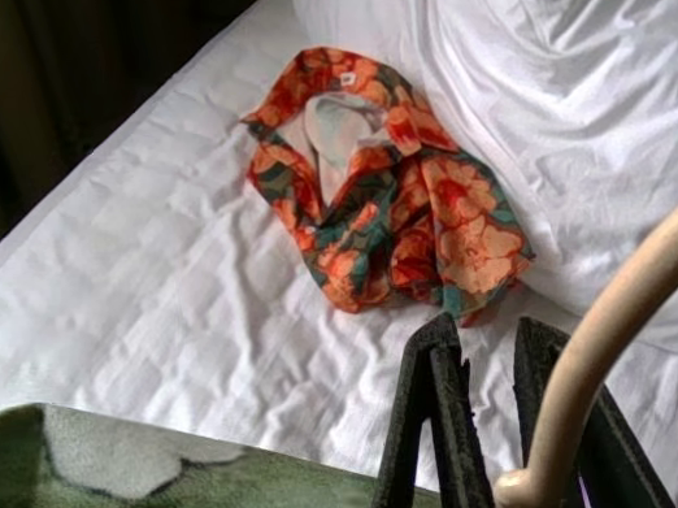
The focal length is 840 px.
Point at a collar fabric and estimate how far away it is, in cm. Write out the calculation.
Location: (417, 234)
Endpoints: (305, 262), (446, 132)
Apparent span = √((446 - 305)² + (262 - 132)²) = 192 px
Actual span ≈ 22.9 cm
Depth = focal length × actual span / apparent span = 840 × 22.9 / 192 = 100.2 cm
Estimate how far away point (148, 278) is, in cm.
96.4
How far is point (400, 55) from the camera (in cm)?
106.6
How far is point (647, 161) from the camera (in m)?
0.891
